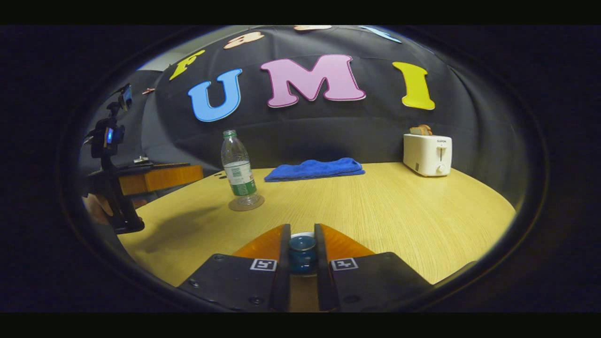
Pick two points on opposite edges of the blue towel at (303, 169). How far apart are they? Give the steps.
Real size ~ 33.9 cm
Edge pixels: (269, 173), (361, 164)
Apparent size = sqrt((361 - 269)**2 + (173 - 164)**2) = 92 px
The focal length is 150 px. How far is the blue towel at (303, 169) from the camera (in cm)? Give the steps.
Distance from the camera = focal length * real size / apparent size = 150 * 33.9 / 92 = 55.3 cm
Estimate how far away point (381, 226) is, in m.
0.218
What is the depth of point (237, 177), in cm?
33.4
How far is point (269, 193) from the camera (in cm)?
43.3
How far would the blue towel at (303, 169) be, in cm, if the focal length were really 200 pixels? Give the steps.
Distance from the camera = focal length * real size / apparent size = 200 * 33.9 / 92 = 73.7 cm
